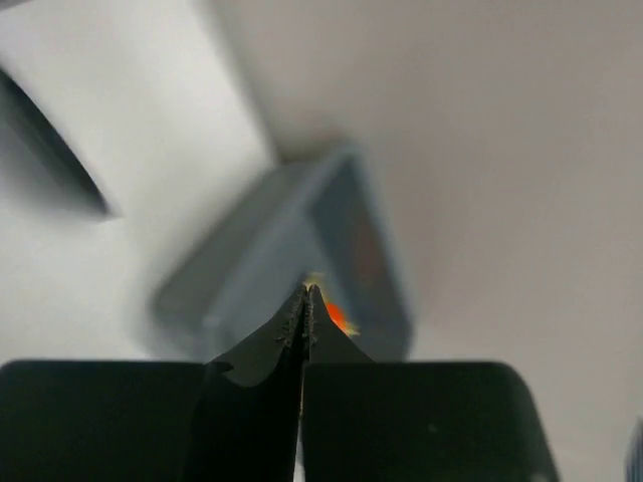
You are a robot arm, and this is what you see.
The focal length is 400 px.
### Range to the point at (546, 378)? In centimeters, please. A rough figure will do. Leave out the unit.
74

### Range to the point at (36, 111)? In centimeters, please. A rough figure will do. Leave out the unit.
36

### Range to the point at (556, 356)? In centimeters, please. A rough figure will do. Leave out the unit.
68

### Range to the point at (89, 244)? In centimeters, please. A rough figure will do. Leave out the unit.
41

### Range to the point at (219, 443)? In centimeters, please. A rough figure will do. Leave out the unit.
4

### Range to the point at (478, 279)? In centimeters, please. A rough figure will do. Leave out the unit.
64

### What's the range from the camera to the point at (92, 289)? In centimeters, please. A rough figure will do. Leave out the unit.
42

